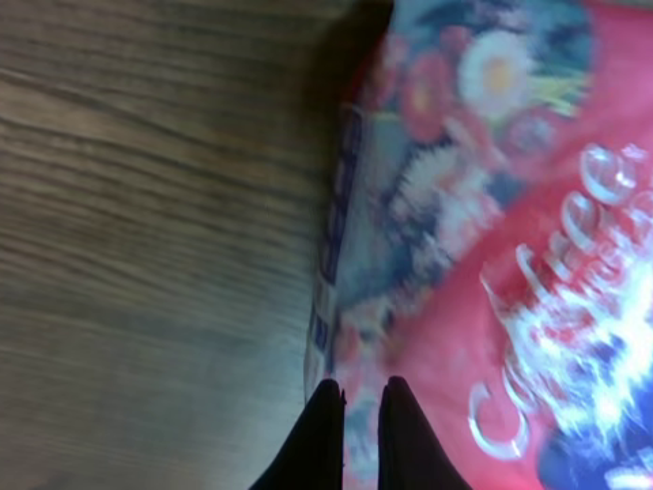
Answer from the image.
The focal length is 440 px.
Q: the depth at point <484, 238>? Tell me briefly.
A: The depth of point <484, 238> is 88 millimetres.
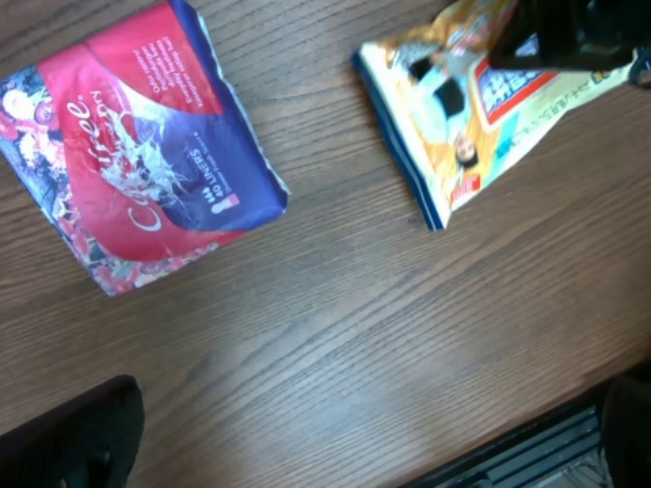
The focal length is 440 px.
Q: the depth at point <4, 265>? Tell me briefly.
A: The depth of point <4, 265> is 306 millimetres.
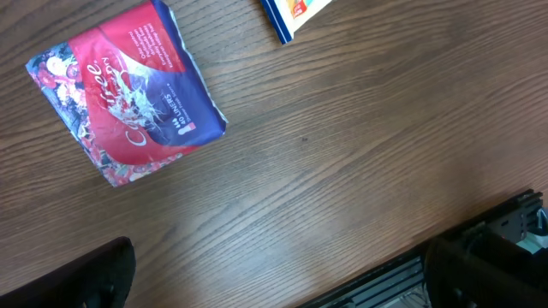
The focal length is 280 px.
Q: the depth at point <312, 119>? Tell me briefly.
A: The depth of point <312, 119> is 348 millimetres.
